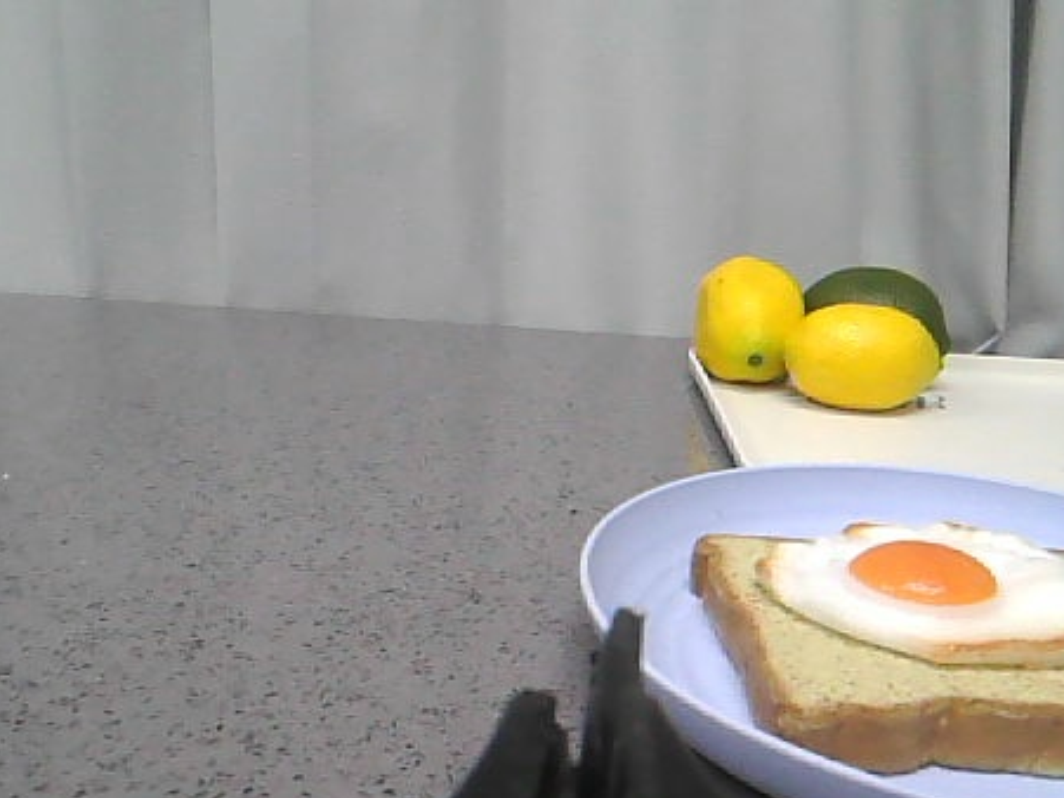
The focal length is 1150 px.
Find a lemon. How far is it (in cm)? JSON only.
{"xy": [749, 305], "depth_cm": 63.6}
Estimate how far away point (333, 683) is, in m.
0.321
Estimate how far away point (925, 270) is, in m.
0.781
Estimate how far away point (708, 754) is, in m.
0.274
